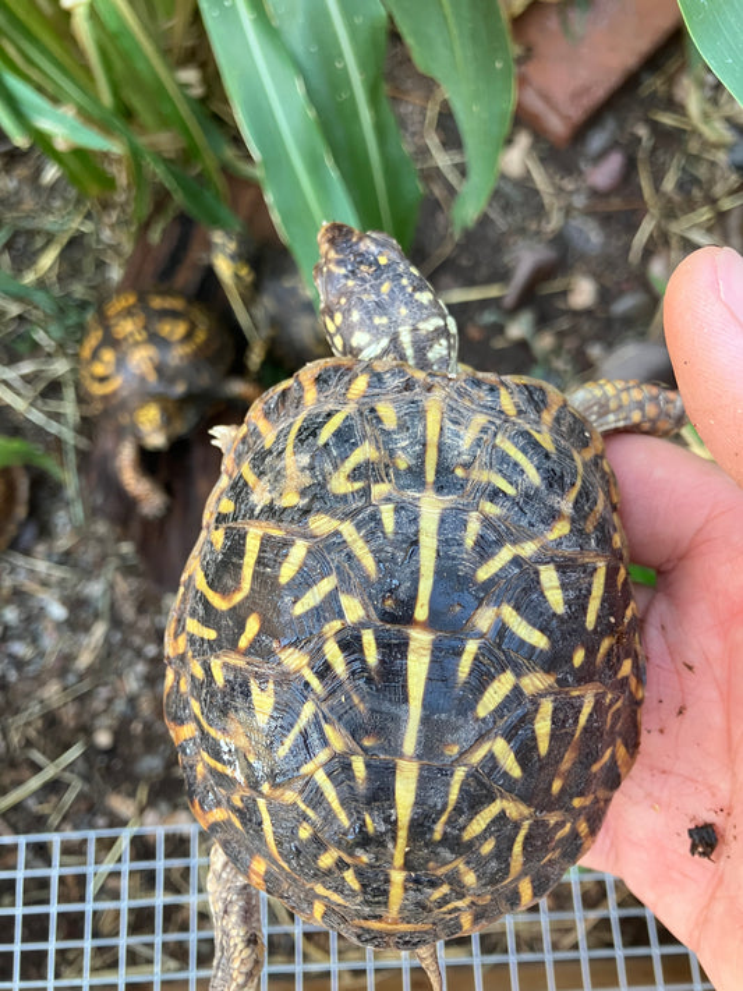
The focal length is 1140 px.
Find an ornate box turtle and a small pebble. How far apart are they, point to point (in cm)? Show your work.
Ornate box turtle: pixel (155, 377), depth ≈ 42.9 cm
Small pebble: pixel (530, 272), depth ≈ 43.6 cm
Offset across the image ≈ 14.8 cm
Depth offset = 43.6 − 42.9 = 0.7 cm
Total distance = √(offset across the image² + depth offset²) = √(14.8² + 0.7²) = 14.8 cm
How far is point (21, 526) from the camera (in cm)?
43.8
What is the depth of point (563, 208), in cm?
44.3
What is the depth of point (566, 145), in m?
0.445
